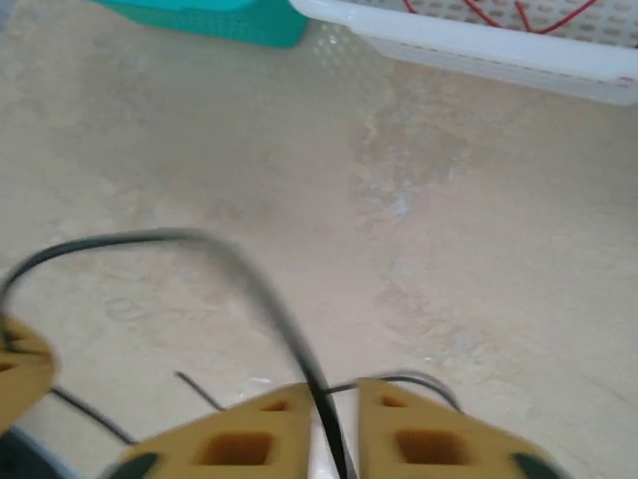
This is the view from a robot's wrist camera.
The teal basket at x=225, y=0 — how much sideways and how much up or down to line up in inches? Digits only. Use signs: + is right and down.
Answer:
[-2.9, -3.1]
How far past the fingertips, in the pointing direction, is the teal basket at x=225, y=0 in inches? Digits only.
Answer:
10.3
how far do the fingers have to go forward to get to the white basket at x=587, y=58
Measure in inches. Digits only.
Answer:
6.4
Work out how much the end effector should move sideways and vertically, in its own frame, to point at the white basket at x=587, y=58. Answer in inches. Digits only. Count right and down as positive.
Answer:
[+4.7, -2.0]
